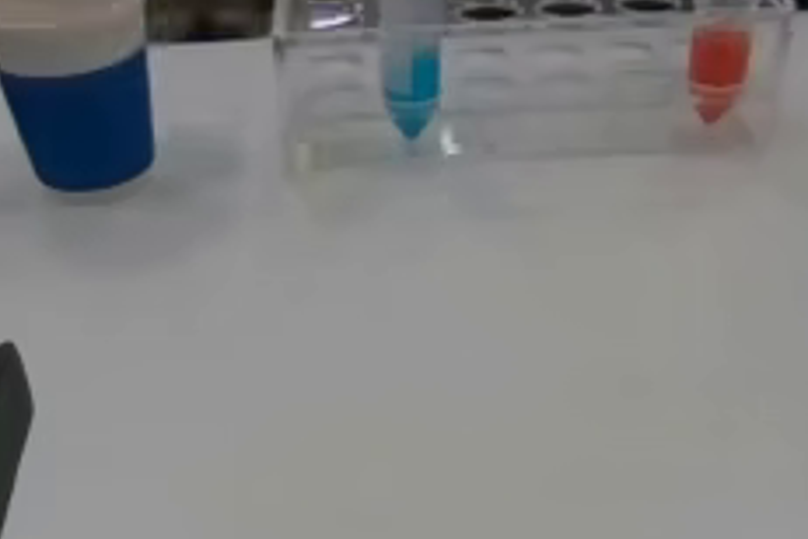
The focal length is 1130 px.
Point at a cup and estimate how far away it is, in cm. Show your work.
Position in the image: (92, 134)
Endpoints: (1, 82), (148, 74)
Size in the image = √((148 - 1)² + (82 - 74)²) = 147 px
True size ≈ 6.4 cm
Distance from the camera = focal length × true size / size in the image = 1130 × 6.4 / 147 = 49.2 cm
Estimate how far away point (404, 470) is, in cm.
39.4
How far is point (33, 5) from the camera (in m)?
0.52
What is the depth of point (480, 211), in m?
0.52
